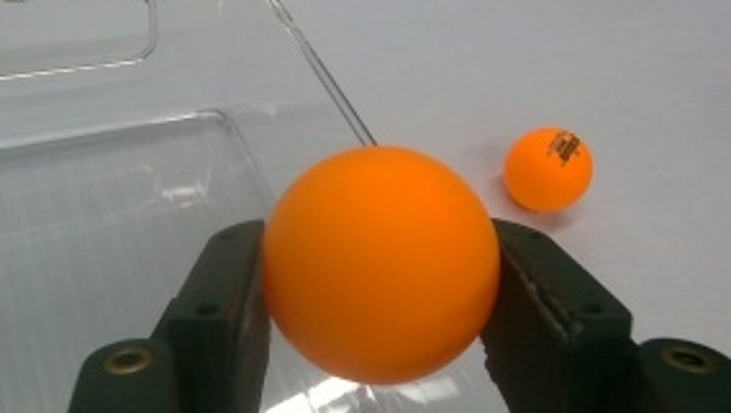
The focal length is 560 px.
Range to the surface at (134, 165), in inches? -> 9.2
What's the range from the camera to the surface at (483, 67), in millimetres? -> 350
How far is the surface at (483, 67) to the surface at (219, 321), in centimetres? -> 31.4
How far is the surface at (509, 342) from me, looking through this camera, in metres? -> 0.082
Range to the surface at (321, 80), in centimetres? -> 18.1
